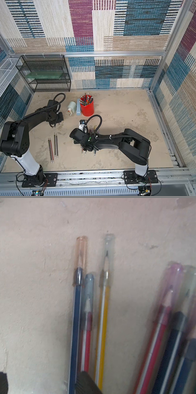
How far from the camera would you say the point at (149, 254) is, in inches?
approximately 6.6in
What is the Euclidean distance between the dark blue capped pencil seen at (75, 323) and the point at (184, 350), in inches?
approximately 3.1in
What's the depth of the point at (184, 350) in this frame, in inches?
approximately 5.7in
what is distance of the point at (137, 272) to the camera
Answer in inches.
approximately 6.5in
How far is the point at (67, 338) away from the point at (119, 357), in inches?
approximately 1.8in
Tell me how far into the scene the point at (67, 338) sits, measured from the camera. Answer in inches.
approximately 6.0in
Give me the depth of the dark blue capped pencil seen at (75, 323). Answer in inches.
approximately 5.9in
